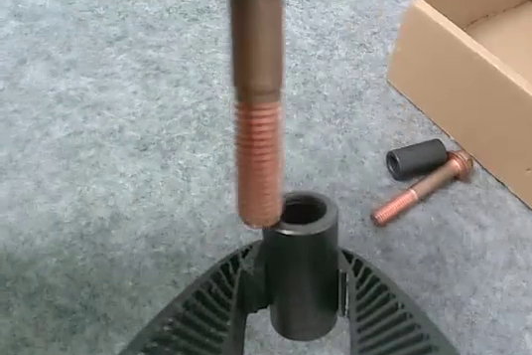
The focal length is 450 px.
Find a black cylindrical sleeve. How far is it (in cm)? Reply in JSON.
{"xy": [300, 262], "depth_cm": 11.1}
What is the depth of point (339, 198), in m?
0.27
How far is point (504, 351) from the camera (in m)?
0.23
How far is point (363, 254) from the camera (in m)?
0.25
